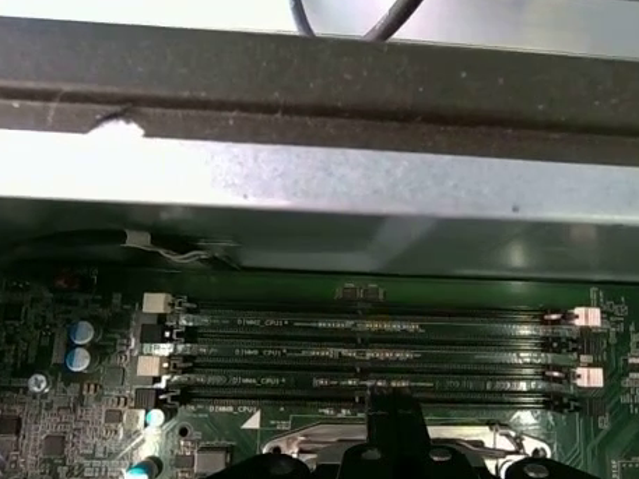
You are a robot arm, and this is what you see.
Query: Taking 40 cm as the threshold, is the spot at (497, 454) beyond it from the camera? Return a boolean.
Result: False
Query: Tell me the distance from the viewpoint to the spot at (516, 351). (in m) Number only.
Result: 0.202
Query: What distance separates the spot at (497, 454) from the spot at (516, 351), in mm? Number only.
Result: 37
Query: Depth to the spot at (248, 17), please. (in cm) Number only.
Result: 24.8
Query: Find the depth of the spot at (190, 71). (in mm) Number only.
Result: 58
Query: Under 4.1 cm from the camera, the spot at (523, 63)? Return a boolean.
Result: False
